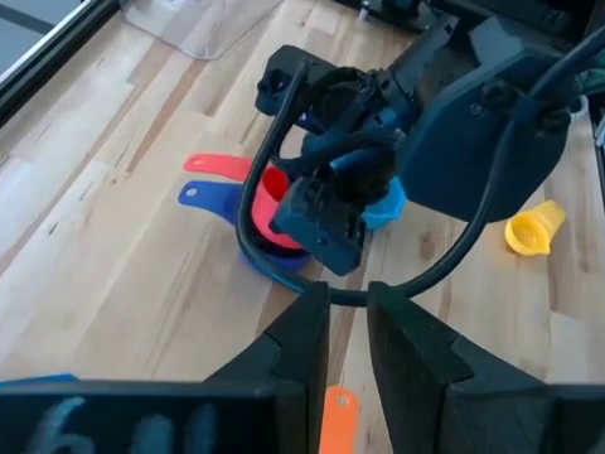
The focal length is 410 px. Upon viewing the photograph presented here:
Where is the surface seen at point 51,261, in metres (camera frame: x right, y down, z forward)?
(-0.227, 0.031, 0.372)

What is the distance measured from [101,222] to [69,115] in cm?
14.3

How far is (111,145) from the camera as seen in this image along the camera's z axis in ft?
1.464

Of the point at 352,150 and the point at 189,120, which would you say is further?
the point at 189,120

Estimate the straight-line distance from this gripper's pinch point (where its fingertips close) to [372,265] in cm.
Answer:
33.6

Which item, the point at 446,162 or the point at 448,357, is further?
the point at 446,162

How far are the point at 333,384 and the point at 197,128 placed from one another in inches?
12.61

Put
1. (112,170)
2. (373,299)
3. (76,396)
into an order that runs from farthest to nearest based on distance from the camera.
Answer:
(112,170), (373,299), (76,396)

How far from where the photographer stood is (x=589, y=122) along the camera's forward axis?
65.6 centimetres

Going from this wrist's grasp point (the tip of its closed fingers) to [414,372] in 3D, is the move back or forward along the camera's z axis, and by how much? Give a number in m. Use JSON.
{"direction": "back", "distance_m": 0.039}

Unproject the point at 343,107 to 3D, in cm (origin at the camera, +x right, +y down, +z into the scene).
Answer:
(2.5, -7.3, 24.9)

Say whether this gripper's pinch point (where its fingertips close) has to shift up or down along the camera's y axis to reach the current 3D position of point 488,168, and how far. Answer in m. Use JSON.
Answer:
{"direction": "up", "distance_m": 0.044}

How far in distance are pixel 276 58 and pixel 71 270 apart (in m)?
0.269

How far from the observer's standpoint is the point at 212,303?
383 millimetres

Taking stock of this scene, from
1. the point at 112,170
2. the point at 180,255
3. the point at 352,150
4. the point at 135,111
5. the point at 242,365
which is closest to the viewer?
the point at 242,365

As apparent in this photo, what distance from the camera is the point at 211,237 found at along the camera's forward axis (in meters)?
0.417

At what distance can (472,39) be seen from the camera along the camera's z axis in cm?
17.6

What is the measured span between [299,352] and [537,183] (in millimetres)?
146

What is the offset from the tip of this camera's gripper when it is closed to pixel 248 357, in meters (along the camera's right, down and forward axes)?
(-0.022, 0.001, -0.044)

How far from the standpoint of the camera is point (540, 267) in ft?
1.589

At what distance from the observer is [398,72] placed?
0.231 metres

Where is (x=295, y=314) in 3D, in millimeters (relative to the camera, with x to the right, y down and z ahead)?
(-1, 18, 83)

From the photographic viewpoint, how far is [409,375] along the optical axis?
0.237ft

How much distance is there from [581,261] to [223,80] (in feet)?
1.680

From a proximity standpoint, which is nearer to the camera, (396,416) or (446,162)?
(396,416)

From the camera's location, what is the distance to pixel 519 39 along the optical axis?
147 millimetres

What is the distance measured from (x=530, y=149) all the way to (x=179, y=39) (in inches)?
20.01
